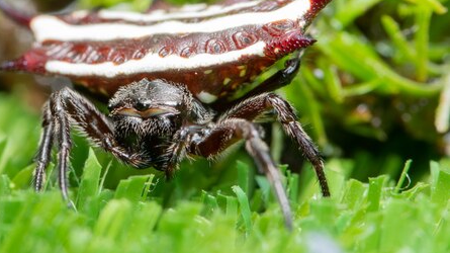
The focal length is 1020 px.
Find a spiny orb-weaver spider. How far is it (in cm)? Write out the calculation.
Position in the image: (174, 80)
Edges: (1, 68), (295, 71)
Apparent size = √((295 − 1)² + (71 − 68)²) = 294 px
Real size ≈ 1.1 cm
Depth = focal length × real size / apparent size = 1020 × 1.1 / 294 = 3.8 cm
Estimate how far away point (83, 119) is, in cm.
3.8
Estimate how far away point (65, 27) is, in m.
0.042
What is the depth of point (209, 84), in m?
0.039
